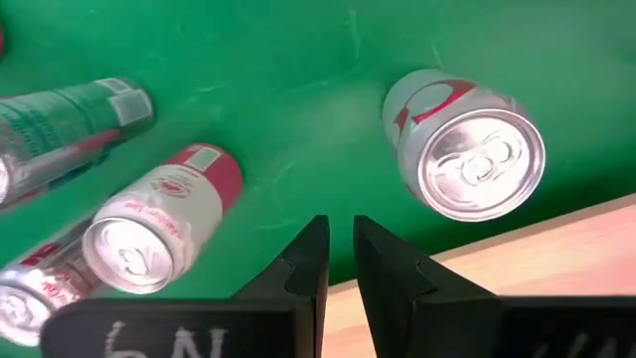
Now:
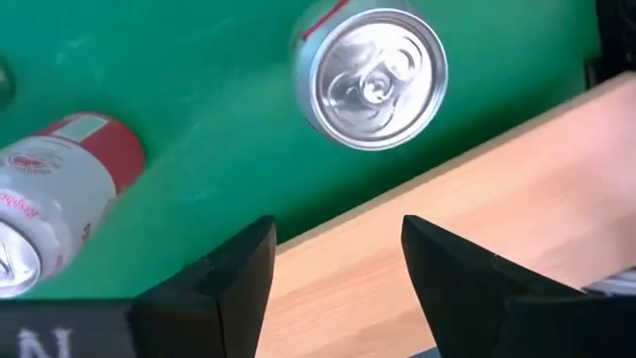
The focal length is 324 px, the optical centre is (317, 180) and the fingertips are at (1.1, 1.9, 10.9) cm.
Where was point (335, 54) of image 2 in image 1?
[443, 139]
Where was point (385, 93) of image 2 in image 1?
[483, 175]
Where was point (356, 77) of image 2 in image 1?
[459, 159]
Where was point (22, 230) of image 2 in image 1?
[165, 242]
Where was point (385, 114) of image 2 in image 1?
[481, 192]
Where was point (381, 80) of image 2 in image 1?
[482, 164]
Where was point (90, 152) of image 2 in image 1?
[210, 181]
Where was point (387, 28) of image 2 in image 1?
[493, 123]
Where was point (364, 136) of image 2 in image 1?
[458, 208]
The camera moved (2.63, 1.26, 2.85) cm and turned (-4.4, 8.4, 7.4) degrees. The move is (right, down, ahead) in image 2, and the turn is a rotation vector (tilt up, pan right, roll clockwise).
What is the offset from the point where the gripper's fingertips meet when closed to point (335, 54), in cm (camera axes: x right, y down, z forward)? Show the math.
In image 1: (443, 139)
Lens distortion: small
With the camera's turn undone = (443, 139) rotated by (4.4, -8.4, -7.4) degrees = (385, 103)
Parallax in x = 385 - 335 = 50 px
Pixels from centre = 385 - 317 = 68 px
Depth = (focal length · move right - pixels from centre · move ahead) / parallax = (324 · 2.63 - 68 · 2.85) / 50 = (852.12 - 193.8) / 50 = 658.32 / 50 = 13.2 cm
Right of the camera = (x - centre x) · depth / focal length = (335 - 317) · 13.2 / 324 = 0.7 cm
Down from the camera = (y - centre y) · depth / focal length = (54 - 180) · 13.2 / 324 = -5.1 cm
From the fingertips = (right, down, depth) - fingertips = (0.7, -5.1, 13.2) - (1.1, 1.9, 10.9) = (-0.4, -7.0, 2.3) cm
Between the fingers? no
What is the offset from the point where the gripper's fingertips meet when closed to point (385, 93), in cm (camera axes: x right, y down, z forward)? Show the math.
In image 1: (483, 175)
Lens distortion: small
With the camera's turn undone = (483, 175) rotated by (4.4, -8.4, -7.4) degrees = (424, 134)
Parallax in y = 134 - 93 = 41 px
Pixels from centre = 134 - 180 = -46 px
Depth = (focal length · move down - pixels from centre · move ahead) / parallax = (324 · 1.26 - (-46) · 2.85) / 41 = (408.24 - (-131.1)) / 41 = 539.34 / 41 = 13.2 cm
Right of the camera = (x - centre x) · depth / focal length = (385 - 317) · 13.2 / 324 = 2.8 cm
Down from the camera = (y - centre y) · depth / focal length = (93 - 180) · 13.2 / 324 = -3.5 cm
From the fingertips = (right, down, depth) - fingertips = (2.8, -3.5, 13.2) - (1.1, 1.9, 10.9) = (1.7, -5.4, 2.3) cm
Between the fingers? no
